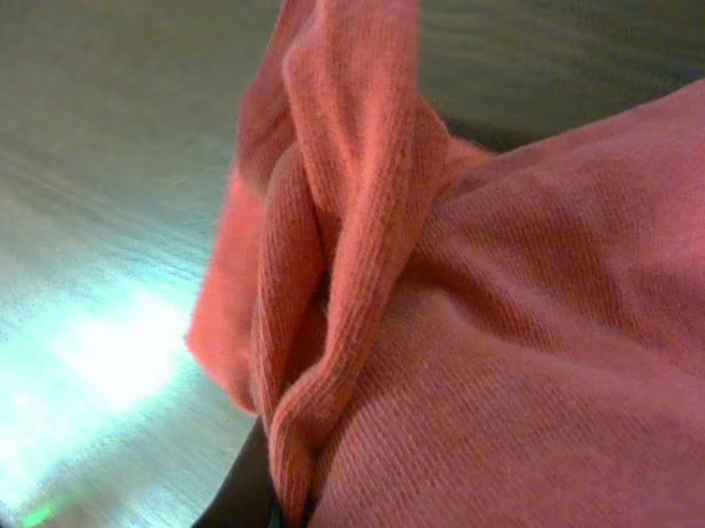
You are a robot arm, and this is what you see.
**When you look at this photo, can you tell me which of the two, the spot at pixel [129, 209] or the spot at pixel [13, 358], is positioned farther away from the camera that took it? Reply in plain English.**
Of the two, the spot at pixel [129, 209] and the spot at pixel [13, 358], the farther is the spot at pixel [13, 358].

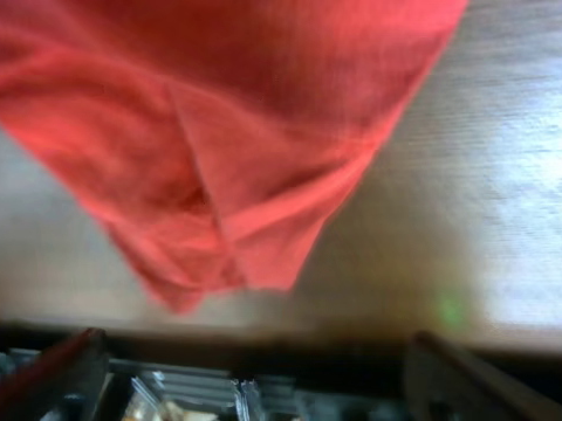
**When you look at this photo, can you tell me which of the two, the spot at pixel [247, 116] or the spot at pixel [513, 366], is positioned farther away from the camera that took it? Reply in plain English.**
Of the two, the spot at pixel [247, 116] and the spot at pixel [513, 366], the farther is the spot at pixel [513, 366].

